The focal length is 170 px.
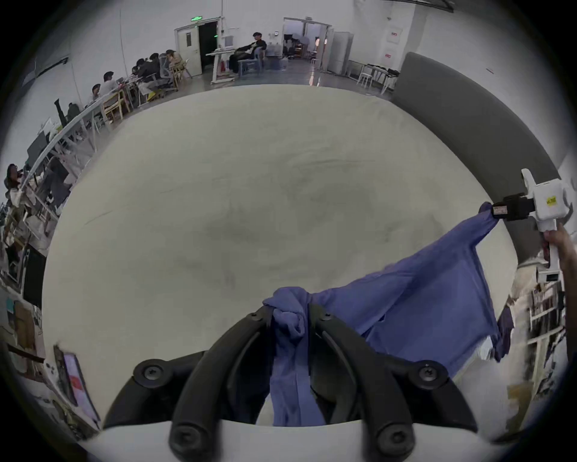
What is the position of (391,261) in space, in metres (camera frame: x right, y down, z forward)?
(0.184, 0.054, 0.268)

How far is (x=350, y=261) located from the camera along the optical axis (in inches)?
10.39

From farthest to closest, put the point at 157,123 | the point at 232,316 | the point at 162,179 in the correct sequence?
the point at 157,123
the point at 162,179
the point at 232,316

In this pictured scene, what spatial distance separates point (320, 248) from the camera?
0.271 meters

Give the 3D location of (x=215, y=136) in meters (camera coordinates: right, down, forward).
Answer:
(-0.214, -0.277, 0.422)

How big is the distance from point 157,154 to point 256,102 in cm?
45.6

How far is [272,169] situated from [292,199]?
97 millimetres

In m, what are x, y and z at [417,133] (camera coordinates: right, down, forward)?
(0.686, -0.522, 0.645)

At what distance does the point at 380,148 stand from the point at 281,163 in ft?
1.148

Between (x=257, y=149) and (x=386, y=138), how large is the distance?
1.601 ft

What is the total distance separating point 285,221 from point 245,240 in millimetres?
75

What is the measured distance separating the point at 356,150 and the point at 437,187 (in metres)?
0.303

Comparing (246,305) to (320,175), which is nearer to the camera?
(246,305)

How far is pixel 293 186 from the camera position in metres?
0.335

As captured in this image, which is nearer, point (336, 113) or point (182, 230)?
point (182, 230)

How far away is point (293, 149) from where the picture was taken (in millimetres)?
402

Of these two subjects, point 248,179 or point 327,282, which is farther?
point 248,179

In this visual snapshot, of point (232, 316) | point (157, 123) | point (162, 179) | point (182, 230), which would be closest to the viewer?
point (232, 316)

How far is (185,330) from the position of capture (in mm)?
189

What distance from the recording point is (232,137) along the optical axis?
0.420 m

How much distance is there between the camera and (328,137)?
45.4cm

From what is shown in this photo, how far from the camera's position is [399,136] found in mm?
561

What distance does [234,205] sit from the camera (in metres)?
0.300
